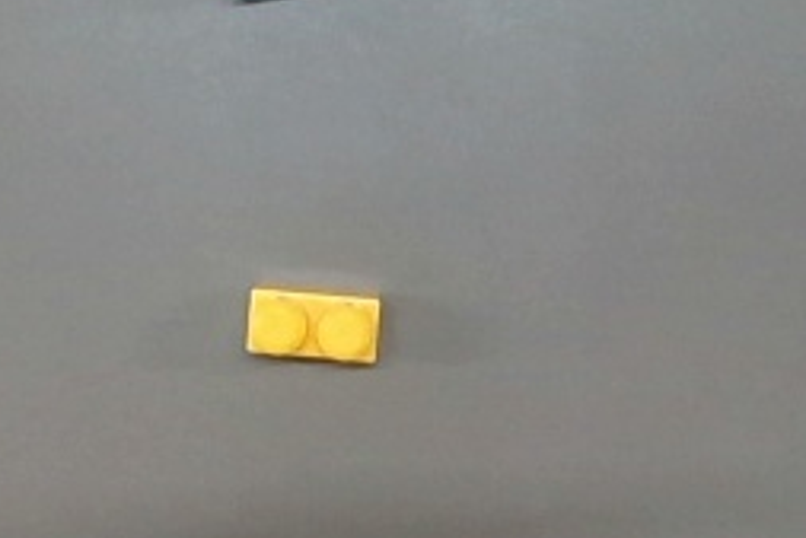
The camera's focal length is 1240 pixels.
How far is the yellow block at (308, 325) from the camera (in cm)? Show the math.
Real size ≈ 6.1 cm
Opposite edges: (250, 320), (377, 331)
Size in the image = √((377 − 250)² + (331 − 320)²) = 127 px
Distance = focal length × real size ÷ size in the image = 1240 × 6.1 ÷ 127 = 59.6 cm
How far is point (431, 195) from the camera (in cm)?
61.9
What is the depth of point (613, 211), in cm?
61.7
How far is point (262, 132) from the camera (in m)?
0.62
